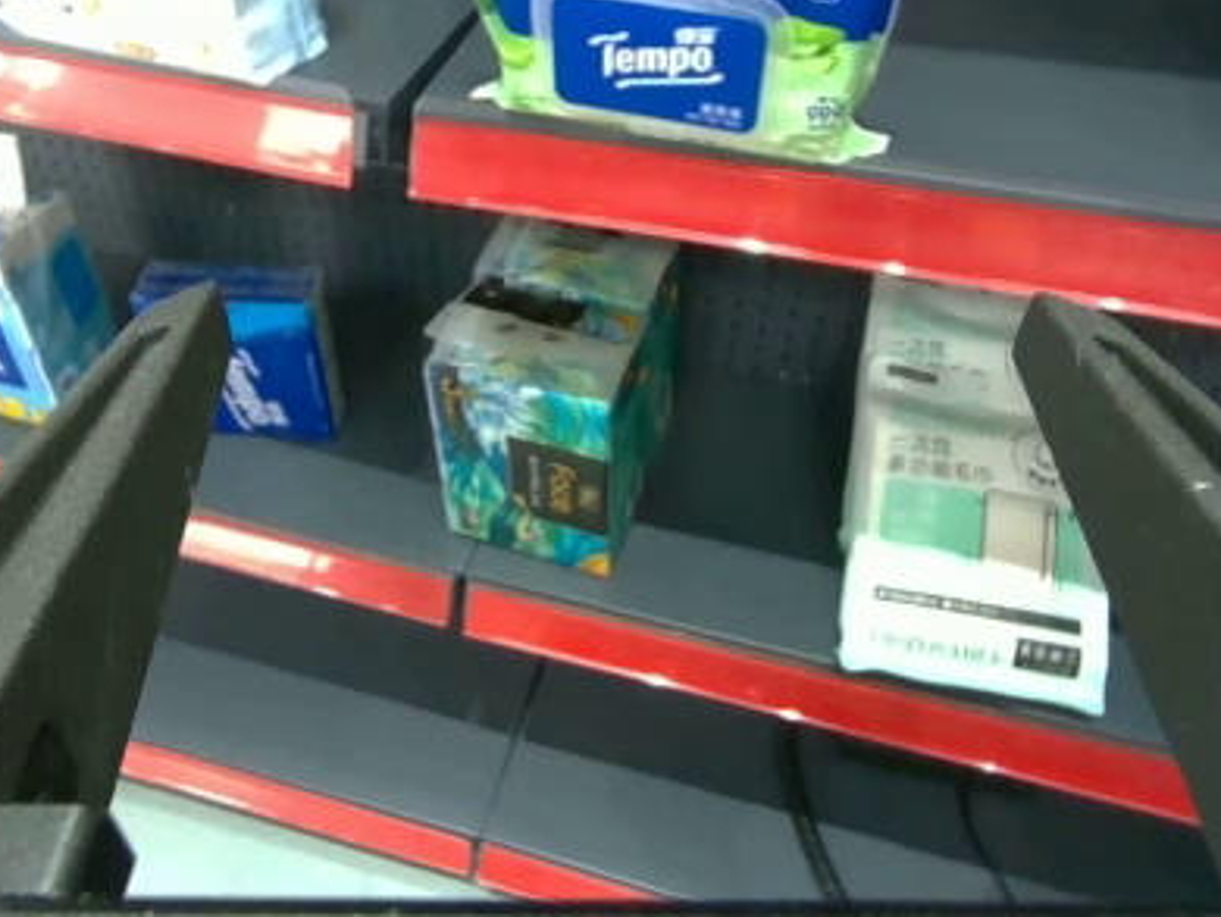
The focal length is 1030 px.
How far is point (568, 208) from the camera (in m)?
0.502
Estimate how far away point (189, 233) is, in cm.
100.0
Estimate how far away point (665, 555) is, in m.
0.788
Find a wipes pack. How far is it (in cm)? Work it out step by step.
Position in the image: (684, 7)
Opposite edges: (476, 1), (887, 38)
Size in pixels = √((887 - 476)² + (38 - 1)²) = 413 px
Actual size ≈ 18.2 cm
Distance = focal length × actual size / size in pixels = 1030 × 18.2 / 413 = 45.4 cm
